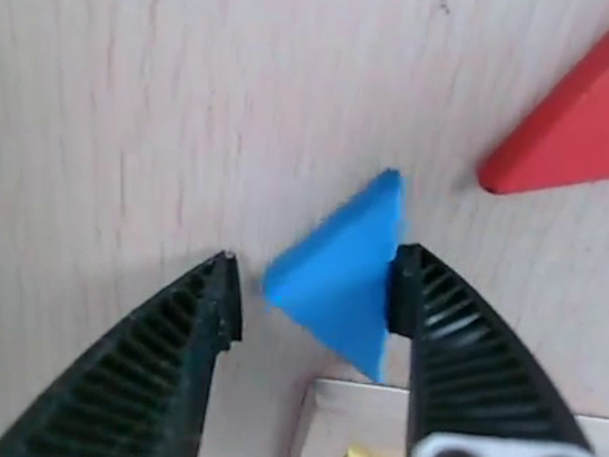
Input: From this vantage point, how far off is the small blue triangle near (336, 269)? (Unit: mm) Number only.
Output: 118
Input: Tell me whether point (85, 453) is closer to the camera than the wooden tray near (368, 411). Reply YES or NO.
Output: YES
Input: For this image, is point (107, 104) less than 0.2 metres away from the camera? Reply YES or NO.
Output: YES
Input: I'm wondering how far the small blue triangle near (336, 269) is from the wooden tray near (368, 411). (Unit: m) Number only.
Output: 0.039
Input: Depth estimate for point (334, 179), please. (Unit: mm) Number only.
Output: 114
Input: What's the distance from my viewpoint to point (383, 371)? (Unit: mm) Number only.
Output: 137
